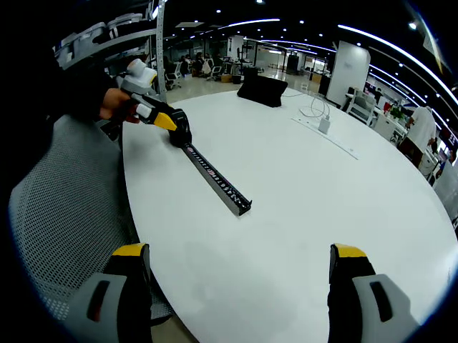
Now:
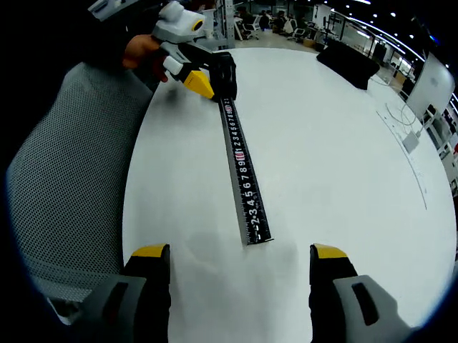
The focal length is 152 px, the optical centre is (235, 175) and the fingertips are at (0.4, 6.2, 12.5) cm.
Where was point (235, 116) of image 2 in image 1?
[197, 152]
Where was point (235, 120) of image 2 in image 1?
[198, 155]
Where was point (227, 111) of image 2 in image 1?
[190, 150]
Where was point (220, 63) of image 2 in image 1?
[178, 118]
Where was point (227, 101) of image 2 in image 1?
[187, 145]
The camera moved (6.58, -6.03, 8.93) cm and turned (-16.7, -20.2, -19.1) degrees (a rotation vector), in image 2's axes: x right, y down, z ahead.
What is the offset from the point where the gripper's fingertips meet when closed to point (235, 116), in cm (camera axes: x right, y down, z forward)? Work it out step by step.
In image 1: (197, 152)
Lens distortion: small
Without the rotation = (197, 152) rotated by (16.7, 20.2, 19.1) degrees = (268, 101)
Shift in x = 268 - 235 = 33 px
Pixels from centre = 268 - 235 = 33 px
Depth = (focal length · move right - pixels from centre · move ahead) / shift = (152 · 6.58 - 33 · 8.93) / 33 = (1000.16 - 294.69) / 33 = 705.47 / 33 = 21.4 cm
Right of the camera ≈ 0.1 cm
Down from the camera ≈ -8.8 cm
Offset = (right, down, depth) - fingertips = (0.1, -8.8, 21.4) - (0.4, 6.2, 12.5) = (-0.3, -15.0, 8.9) cm
If I closed now, would that point be between the fingertips? no
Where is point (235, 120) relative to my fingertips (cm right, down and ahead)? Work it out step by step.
In image 1: (198, 155)
Lens distortion: small
Without the rotation = (198, 155) rotated by (16.7, 20.2, 19.1) degrees = (268, 105)
Shift in x = 268 - 235 = 33 px
Pixels from centre = 268 - 235 = 33 px
Depth = (focal length · move right - pixels from centre · move ahead) / shift = (152 · 6.58 - 33 · 8.93) / 33 = (1000.16 - 294.69) / 33 = 705.47 / 33 = 21.4 cm
Right of the camera ≈ 0.0 cm
Down from the camera ≈ -8.2 cm
Offset = (right, down, depth) - fingertips = (0.0, -8.2, 21.4) - (0.4, 6.2, 12.5) = (-0.4, -14.4, 8.9) cm
If I closed now, would that point be between the fingertips? no
